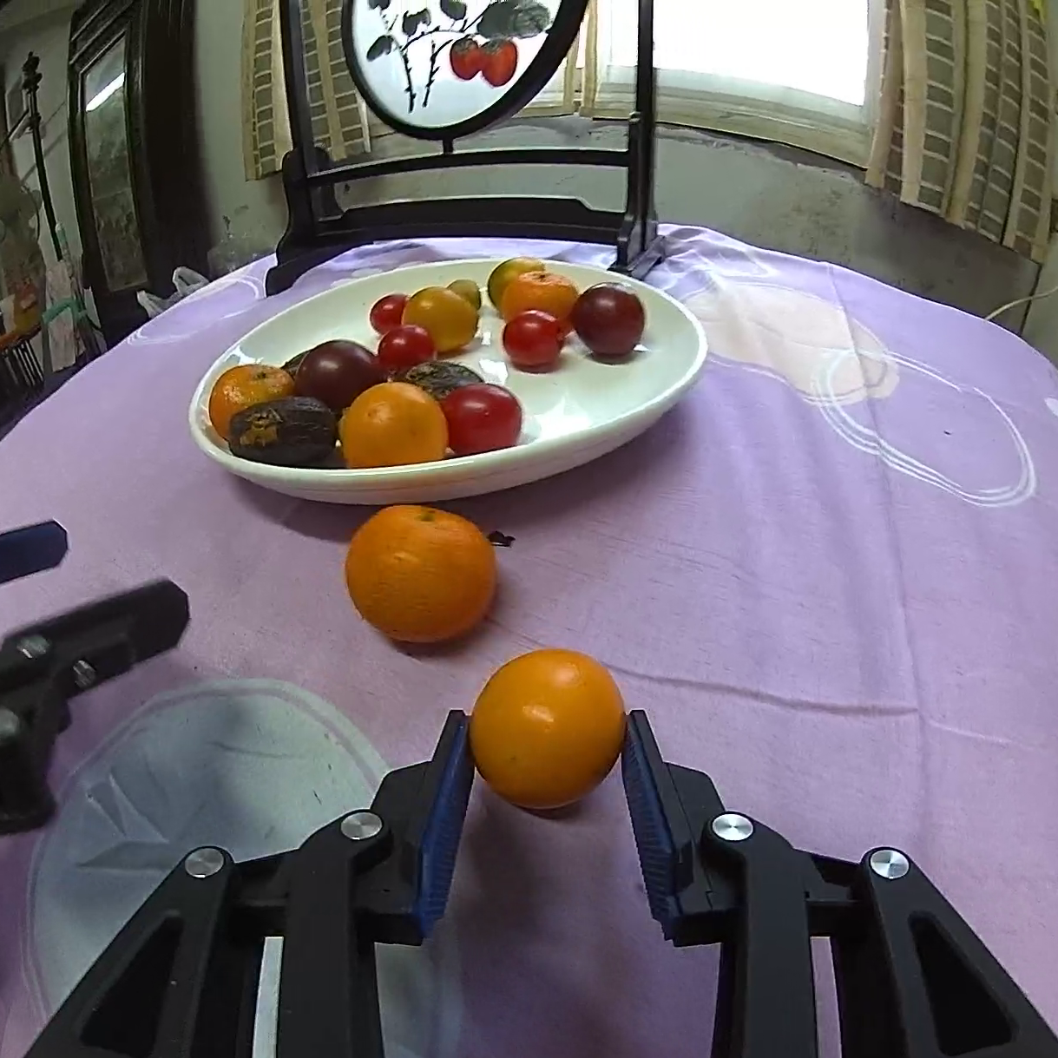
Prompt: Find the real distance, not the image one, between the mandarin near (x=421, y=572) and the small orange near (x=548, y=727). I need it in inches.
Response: 2 inches

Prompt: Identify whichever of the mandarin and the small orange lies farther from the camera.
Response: the mandarin

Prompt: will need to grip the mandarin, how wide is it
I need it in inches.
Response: 2 inches

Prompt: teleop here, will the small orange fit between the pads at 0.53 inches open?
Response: no

